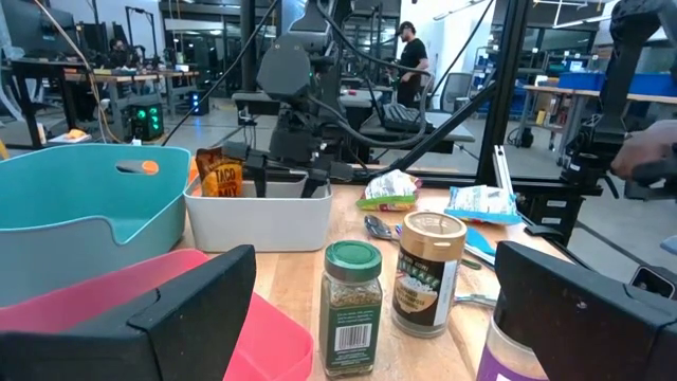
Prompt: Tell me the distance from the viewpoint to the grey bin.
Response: 436 mm

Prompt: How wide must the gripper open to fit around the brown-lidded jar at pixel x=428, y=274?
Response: 54 mm

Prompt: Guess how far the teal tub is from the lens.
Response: 491 mm

